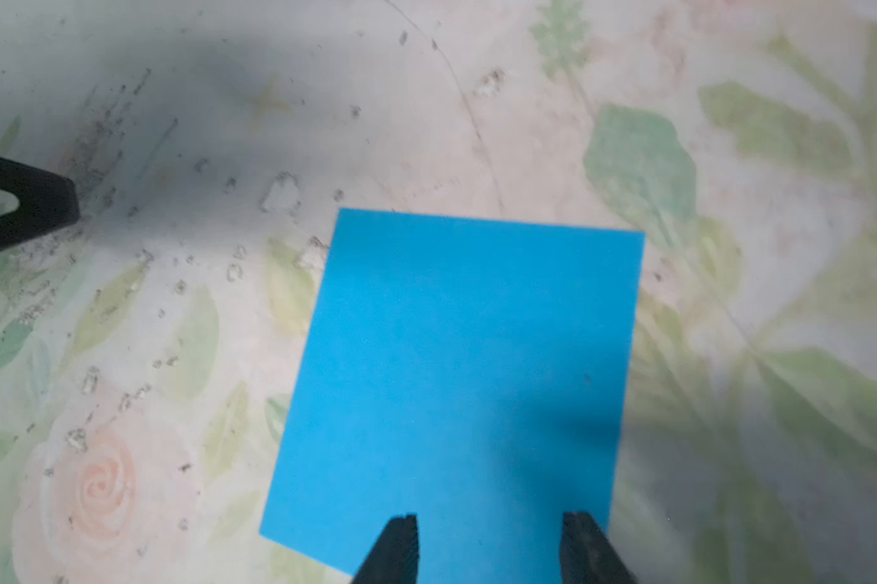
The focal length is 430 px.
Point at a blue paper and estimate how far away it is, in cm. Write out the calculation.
Pixel: (456, 411)
Edges: (299, 373), (616, 451)
Size in the image = √((616 - 299)² + (451 - 373)²) = 326 px
Actual size ≈ 11.9 cm
Depth = focal length × actual size / size in the image = 430 × 11.9 / 326 = 15.7 cm
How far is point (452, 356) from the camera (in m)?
0.15
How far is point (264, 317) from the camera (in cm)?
18.1
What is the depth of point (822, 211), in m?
0.12
